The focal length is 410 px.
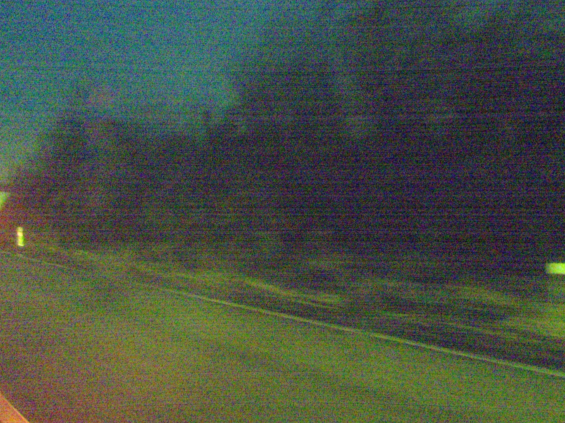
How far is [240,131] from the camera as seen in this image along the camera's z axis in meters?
17.5

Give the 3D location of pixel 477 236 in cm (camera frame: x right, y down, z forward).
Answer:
(455, 57, 956)

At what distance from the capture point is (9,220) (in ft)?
140

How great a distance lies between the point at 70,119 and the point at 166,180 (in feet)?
89.8

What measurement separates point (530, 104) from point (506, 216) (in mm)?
2932

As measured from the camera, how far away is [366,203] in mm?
11253

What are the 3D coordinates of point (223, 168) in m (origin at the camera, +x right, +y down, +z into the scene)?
(-2.22, -1.58, 15.55)

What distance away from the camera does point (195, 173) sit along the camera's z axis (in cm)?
1729

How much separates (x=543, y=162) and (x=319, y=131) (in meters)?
6.77

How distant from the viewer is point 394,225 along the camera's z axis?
11.3 meters

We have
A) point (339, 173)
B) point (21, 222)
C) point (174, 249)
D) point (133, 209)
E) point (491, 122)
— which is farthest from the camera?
point (21, 222)

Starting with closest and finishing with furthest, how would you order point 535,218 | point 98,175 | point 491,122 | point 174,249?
1. point 535,218
2. point 491,122
3. point 174,249
4. point 98,175

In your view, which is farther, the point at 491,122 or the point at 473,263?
the point at 491,122

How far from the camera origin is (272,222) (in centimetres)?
1362

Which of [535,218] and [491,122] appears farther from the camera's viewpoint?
[491,122]

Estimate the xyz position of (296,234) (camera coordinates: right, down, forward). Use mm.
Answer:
(453, 727, 13607)

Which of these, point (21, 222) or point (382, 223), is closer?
point (382, 223)

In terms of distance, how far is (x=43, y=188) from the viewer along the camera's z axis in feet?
122

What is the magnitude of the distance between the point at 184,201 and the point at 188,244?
1676 mm

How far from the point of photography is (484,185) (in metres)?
9.07

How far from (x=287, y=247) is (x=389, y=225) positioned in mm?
3270

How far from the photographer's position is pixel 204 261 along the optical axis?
14069 millimetres

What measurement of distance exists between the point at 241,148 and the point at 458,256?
34.1 ft
